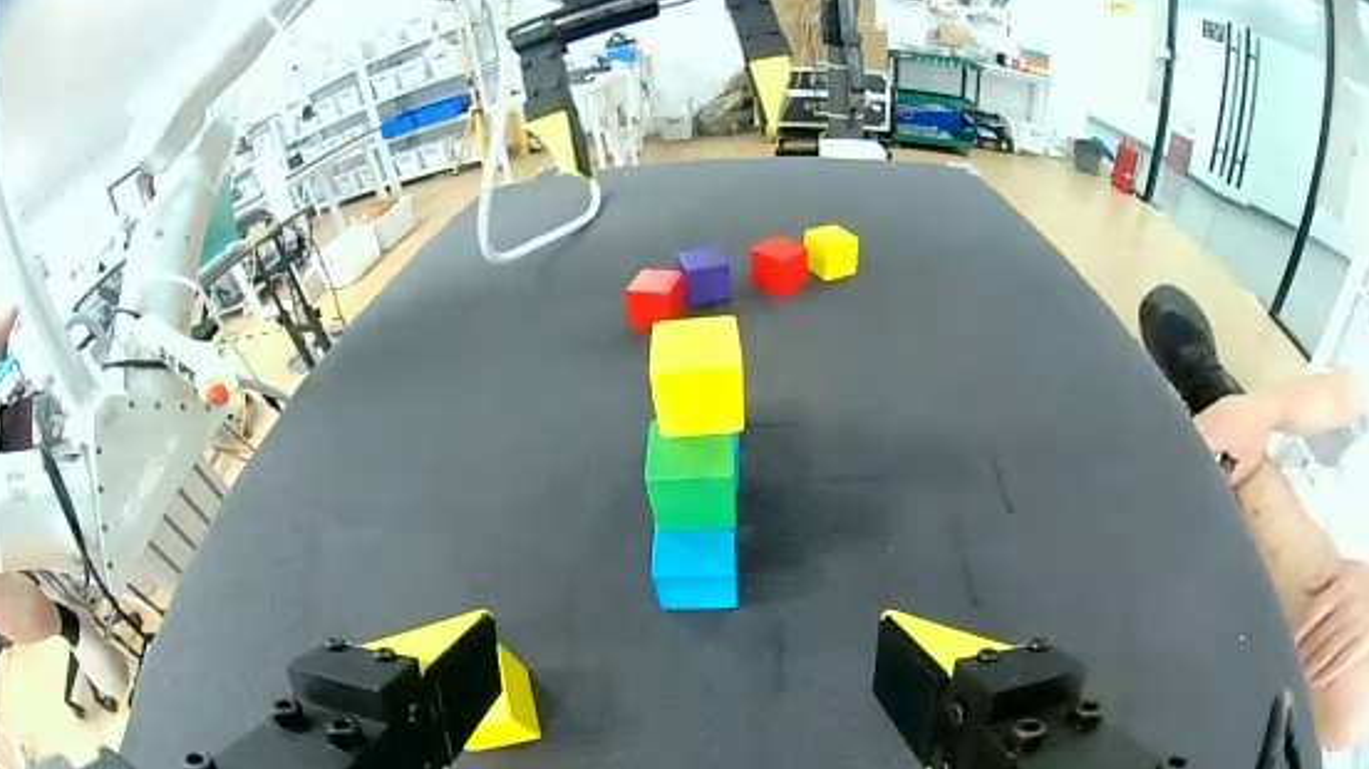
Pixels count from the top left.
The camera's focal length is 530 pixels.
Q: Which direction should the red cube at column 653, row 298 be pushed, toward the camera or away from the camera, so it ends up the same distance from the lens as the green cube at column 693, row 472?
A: Toward the camera
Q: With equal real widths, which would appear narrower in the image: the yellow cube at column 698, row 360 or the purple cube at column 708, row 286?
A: The purple cube
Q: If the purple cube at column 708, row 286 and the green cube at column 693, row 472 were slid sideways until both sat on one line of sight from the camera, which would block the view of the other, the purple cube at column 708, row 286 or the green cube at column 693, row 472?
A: The green cube
